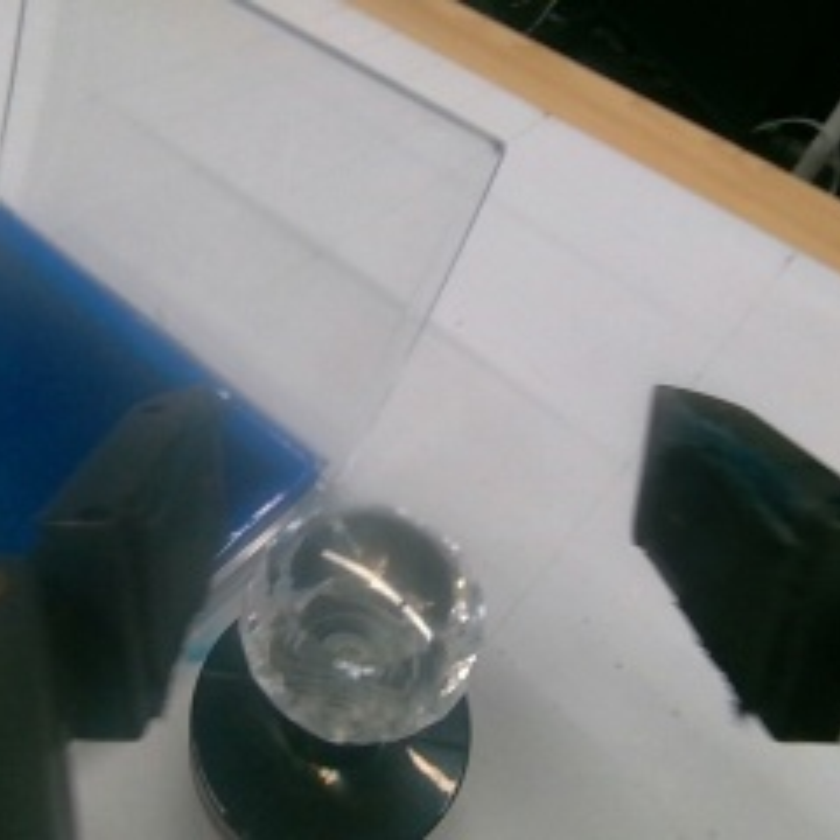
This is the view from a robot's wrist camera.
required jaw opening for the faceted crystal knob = 32 mm
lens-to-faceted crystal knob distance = 102 mm
